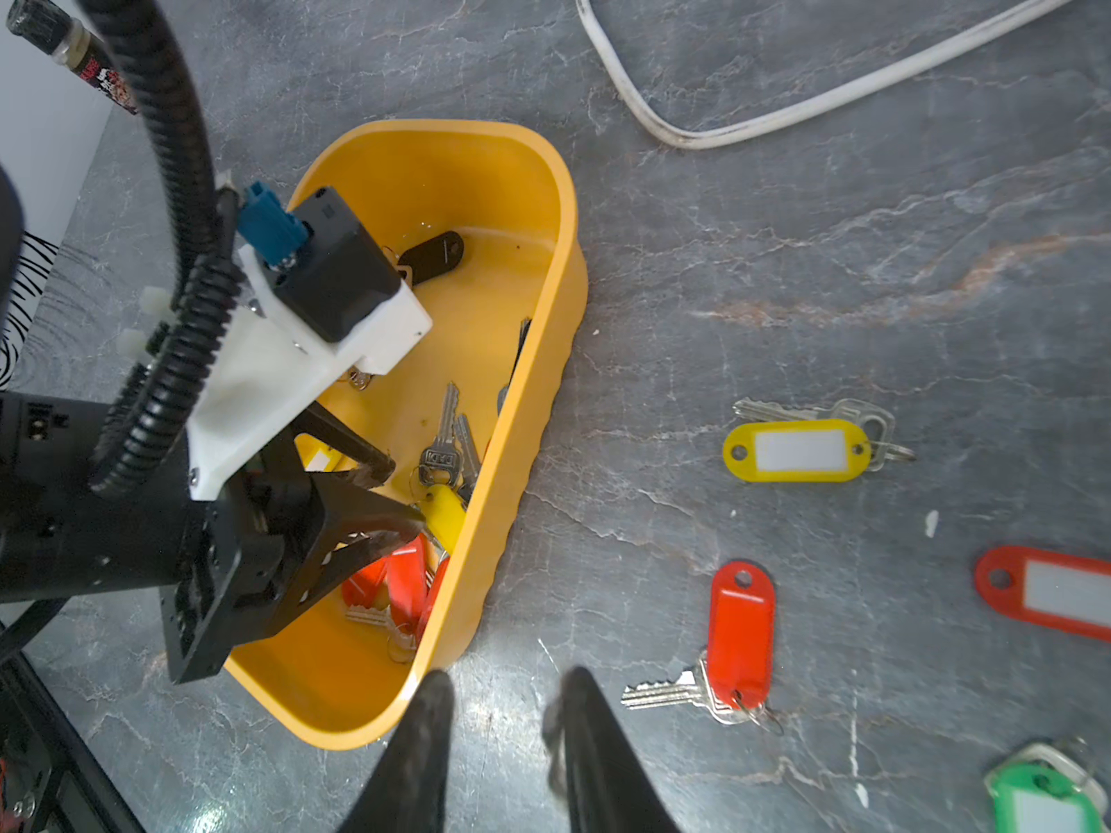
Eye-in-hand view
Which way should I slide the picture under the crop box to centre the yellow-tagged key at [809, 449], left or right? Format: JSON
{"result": "left"}
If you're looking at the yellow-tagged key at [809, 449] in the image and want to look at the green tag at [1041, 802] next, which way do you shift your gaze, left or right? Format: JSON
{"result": "right"}
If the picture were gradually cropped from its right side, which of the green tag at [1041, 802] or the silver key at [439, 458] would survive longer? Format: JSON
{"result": "the silver key"}
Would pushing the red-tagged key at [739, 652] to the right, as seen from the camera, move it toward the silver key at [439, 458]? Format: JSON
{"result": "no"}
